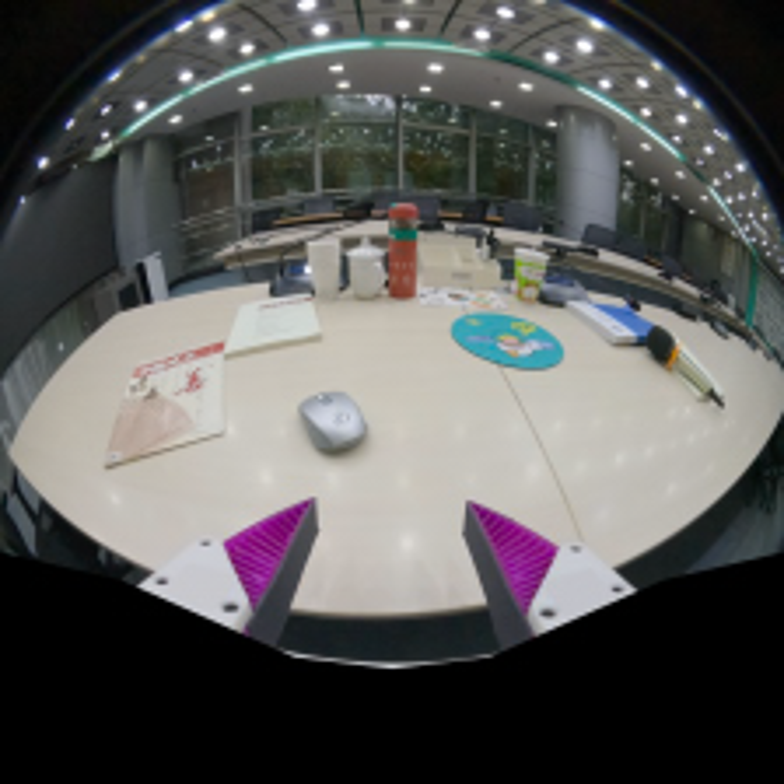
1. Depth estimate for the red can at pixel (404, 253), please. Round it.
Around 63 cm
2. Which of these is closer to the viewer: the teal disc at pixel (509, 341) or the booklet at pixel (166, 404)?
The booklet
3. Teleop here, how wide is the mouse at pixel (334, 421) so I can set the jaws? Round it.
Around 6 cm
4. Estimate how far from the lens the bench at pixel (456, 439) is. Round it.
Around 34 cm
